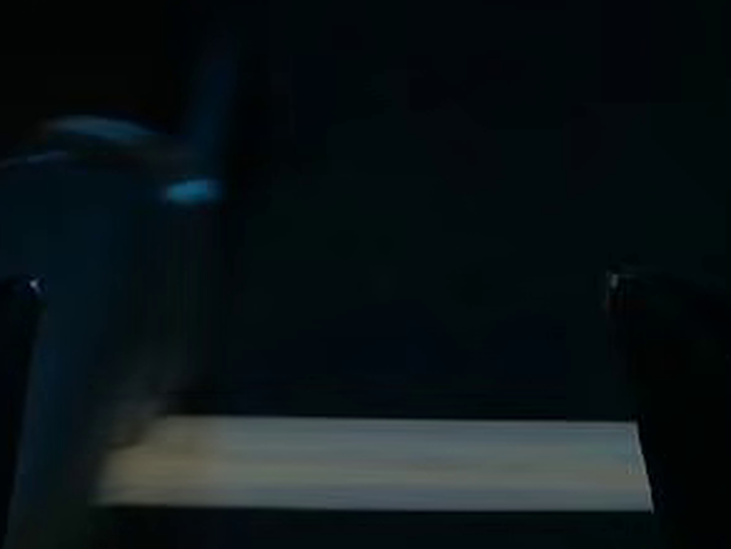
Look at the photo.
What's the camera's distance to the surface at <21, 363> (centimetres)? Roughly 9.6 cm.
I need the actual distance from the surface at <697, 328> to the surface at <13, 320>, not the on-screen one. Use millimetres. Looks like 66 mm.
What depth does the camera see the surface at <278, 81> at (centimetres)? Close to 49.9 cm.
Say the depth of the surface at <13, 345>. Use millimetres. The camera is 97 mm from the surface at <13, 345>.
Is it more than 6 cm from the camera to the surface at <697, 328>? Yes
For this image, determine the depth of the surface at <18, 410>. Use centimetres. 9.3 cm, roughly.
